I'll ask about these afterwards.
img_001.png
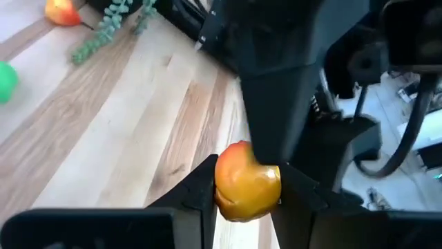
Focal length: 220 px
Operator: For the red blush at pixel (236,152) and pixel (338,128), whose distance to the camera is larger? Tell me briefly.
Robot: Pixel (338,128).
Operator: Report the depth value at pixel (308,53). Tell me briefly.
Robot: Around 0.078 meters.
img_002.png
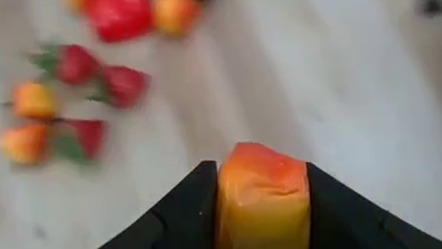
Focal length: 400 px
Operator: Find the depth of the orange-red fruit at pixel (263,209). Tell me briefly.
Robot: Its depth is about 0.087 meters.
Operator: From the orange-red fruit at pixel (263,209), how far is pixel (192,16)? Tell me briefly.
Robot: Somewhere around 0.243 meters.
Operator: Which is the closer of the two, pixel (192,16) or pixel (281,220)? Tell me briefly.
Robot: It's pixel (281,220).
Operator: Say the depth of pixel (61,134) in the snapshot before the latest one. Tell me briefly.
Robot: Somewhere near 0.220 meters.
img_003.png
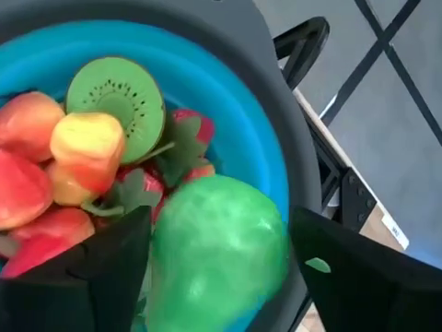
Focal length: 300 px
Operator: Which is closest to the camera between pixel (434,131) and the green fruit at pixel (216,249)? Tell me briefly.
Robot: That would be the green fruit at pixel (216,249).
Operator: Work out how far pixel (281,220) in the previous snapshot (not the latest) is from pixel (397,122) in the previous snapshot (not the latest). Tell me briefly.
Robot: Best guess: 0.212 meters.
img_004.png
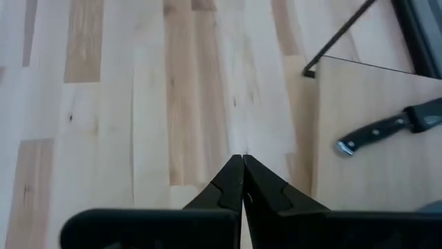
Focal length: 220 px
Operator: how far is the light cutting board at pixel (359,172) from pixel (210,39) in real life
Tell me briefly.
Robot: Close to 0.268 meters.
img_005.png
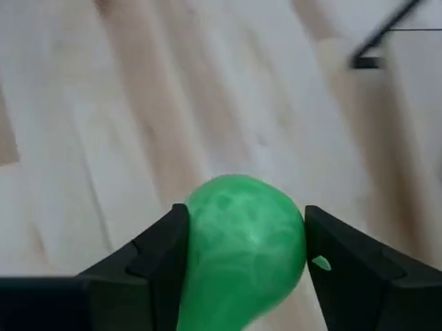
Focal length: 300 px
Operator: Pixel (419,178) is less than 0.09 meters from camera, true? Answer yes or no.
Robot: No
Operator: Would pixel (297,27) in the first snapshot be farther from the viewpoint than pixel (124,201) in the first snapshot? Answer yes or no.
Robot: No
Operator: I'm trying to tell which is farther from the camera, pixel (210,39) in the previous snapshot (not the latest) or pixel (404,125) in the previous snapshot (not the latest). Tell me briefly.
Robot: Pixel (210,39) in the previous snapshot (not the latest) is deeper.
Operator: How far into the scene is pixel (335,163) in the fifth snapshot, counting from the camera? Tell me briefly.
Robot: Maybe 0.256 meters.
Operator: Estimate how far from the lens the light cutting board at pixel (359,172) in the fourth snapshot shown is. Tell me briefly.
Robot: Approximately 0.259 meters.
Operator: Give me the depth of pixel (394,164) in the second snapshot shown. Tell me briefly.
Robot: It's about 0.263 meters away.
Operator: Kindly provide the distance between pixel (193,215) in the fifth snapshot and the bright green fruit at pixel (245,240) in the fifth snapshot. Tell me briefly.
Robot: Around 0.019 meters, point to point.
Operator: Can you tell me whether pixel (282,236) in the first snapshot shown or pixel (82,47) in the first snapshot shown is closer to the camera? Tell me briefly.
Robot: Pixel (282,236) in the first snapshot shown is closest.
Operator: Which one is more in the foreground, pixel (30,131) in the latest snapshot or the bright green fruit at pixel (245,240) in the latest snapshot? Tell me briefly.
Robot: The bright green fruit at pixel (245,240) in the latest snapshot, I think.
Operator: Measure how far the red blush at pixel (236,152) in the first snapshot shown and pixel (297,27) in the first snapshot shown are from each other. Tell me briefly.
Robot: I'd say 0.051 meters.
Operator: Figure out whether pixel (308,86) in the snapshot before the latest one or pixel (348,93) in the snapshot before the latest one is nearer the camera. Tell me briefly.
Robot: Pixel (348,93) in the snapshot before the latest one is nearer the lens.
